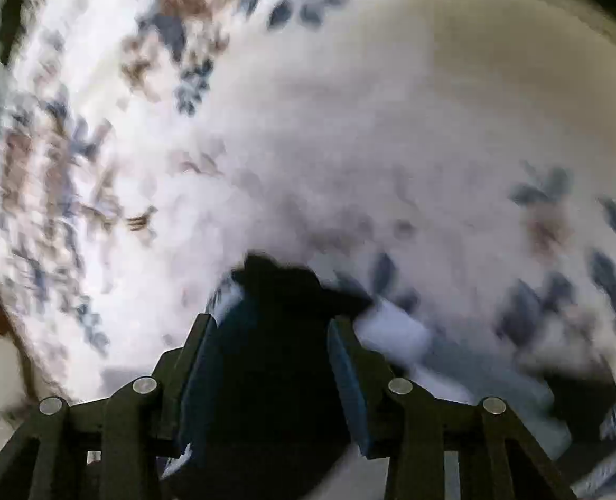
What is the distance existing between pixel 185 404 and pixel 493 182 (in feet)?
0.46

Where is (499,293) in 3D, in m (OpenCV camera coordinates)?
(0.089, 0.021, 0.131)

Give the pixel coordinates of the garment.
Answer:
(269, 388)

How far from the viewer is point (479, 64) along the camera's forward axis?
113 millimetres

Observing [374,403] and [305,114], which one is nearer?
[374,403]

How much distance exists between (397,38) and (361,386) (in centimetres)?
14.3

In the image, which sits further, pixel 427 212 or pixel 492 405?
pixel 427 212

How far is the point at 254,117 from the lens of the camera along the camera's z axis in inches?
6.24

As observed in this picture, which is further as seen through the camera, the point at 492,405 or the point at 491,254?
the point at 491,254

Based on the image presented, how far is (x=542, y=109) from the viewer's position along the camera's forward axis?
0.351ft

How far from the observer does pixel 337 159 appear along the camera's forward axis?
0.487 feet

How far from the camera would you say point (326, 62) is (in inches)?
5.47

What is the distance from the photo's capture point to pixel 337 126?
5.71 inches

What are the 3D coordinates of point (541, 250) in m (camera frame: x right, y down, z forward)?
(0.107, 0.002, 0.121)

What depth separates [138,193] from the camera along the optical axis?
19.6 centimetres

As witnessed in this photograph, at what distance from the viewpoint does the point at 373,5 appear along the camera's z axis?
12.2 cm

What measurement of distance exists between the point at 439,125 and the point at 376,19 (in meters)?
0.06

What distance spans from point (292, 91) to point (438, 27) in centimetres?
8.1
